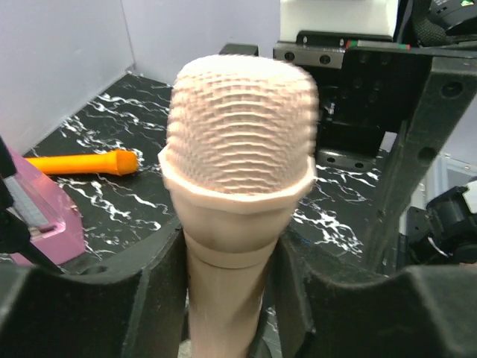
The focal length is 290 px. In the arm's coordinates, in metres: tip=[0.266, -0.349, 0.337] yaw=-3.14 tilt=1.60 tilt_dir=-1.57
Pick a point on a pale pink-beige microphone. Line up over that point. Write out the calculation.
Pale pink-beige microphone: pixel (237, 163)
Where the gripper would land: (217, 352)
Error right in the image ≈ -0.001 m
Error up in the image ≈ -0.026 m, ignoring height (the point only appears above the landing spot because of the viewpoint)
Image right, in the arm's axes = (cos(yaw), sin(yaw)) = (cos(-3.14), sin(-3.14)) = (-1.000, -0.002)
Image up, in the arm's axes = (-sin(yaw), cos(yaw)) = (0.002, -1.000)
Move = error right × image right + error up × image up = -0.001 × (-1.000, -0.002) + (-0.026) × (0.002, -1.000) = (0.001, 0.026) m
Target = tip + move = (0.266, -0.349) + (0.001, 0.026) = (0.267, -0.323) m
Distance to move = √(0.001² + 0.026²) = 0.026 m
Lined up before moving (within 0.02 m)? 0.026 ≥ 0.02, so no
